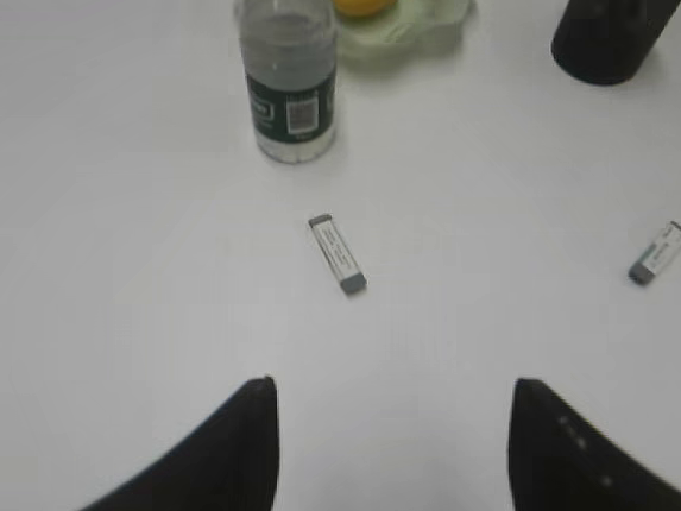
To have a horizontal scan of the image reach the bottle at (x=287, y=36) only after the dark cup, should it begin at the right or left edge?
right
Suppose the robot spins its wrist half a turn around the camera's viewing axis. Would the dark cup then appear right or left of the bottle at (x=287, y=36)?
left
